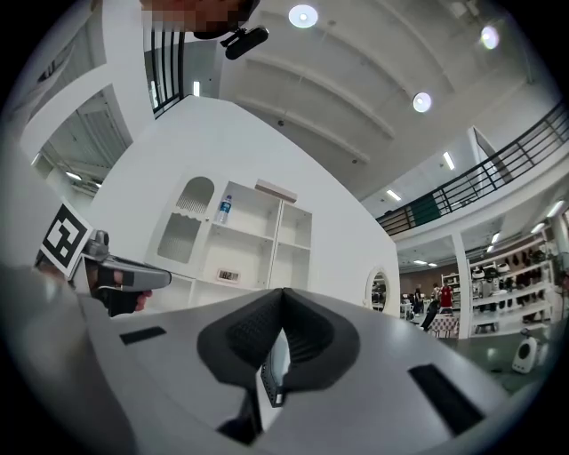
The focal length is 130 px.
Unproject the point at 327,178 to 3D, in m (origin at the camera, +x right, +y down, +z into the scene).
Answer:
(0.574, -0.629, 1.719)

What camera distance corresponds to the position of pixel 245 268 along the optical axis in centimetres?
93.3

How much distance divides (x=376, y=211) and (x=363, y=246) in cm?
518.1

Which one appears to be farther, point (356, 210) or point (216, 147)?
point (356, 210)

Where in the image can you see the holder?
[268,379]

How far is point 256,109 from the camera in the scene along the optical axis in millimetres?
3624

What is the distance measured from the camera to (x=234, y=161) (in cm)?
119.0

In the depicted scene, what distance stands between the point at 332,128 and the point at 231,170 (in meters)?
4.695

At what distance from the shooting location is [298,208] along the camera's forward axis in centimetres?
101.3

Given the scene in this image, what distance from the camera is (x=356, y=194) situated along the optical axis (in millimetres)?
5297

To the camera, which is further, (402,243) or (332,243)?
(402,243)

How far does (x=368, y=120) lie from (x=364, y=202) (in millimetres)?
3179

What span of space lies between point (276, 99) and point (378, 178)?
15.139ft

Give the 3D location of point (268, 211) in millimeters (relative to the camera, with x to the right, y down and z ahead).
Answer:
(-149, -117, 1147)

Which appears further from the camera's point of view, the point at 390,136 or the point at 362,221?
the point at 390,136

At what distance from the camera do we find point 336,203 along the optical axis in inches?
62.75

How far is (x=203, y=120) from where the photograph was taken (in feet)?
3.974

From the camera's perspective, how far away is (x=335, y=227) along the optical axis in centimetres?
143.0
